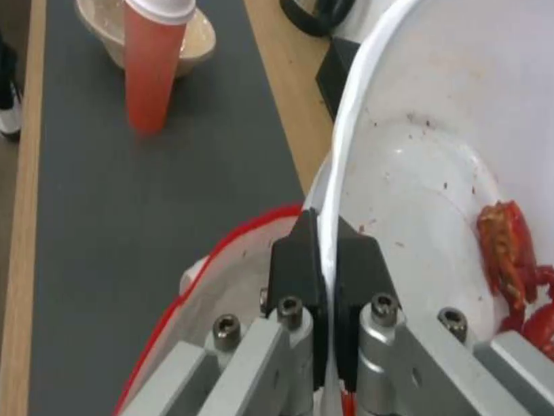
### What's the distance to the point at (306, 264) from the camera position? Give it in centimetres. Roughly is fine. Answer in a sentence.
Relative to the camera, the point at (306, 264) sits at a depth of 11 cm.

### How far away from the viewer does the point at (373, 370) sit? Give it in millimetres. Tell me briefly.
The point at (373, 370) is at a depth of 88 mm.

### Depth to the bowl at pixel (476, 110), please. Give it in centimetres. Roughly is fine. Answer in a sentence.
Along the camera's viewing axis, the bowl at pixel (476, 110) is 20 cm out.

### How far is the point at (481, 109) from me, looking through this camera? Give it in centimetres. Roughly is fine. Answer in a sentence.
The point at (481, 109) lies at roughly 20 cm from the camera.

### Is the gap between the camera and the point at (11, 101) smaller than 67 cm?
No.

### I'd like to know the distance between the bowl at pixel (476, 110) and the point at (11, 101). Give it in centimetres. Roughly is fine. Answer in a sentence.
Measured point to point, the bowl at pixel (476, 110) and the point at (11, 101) are 159 cm apart.

